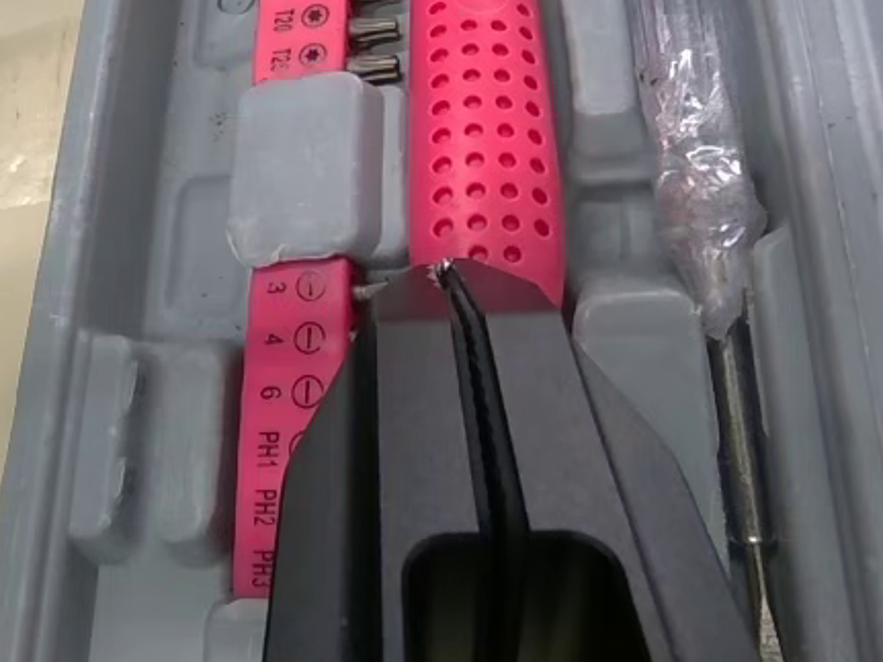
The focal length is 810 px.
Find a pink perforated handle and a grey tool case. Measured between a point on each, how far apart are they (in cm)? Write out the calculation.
Pink perforated handle: at (486, 169), depth ≈ 11.5 cm
Grey tool case: at (881, 298), depth ≈ 9.7 cm
Gap in the image plane ≈ 4.8 cm
Depth gap = 11.5 - 9.7 = 1.8 cm
Straight-line distance = sqrt(gap in the image plane^2 + depth gap^2) = sqrt(4.8^2 + 1.8^2) = 5.1 cm
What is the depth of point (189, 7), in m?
0.161
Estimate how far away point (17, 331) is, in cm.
15.4
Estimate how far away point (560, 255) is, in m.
0.111
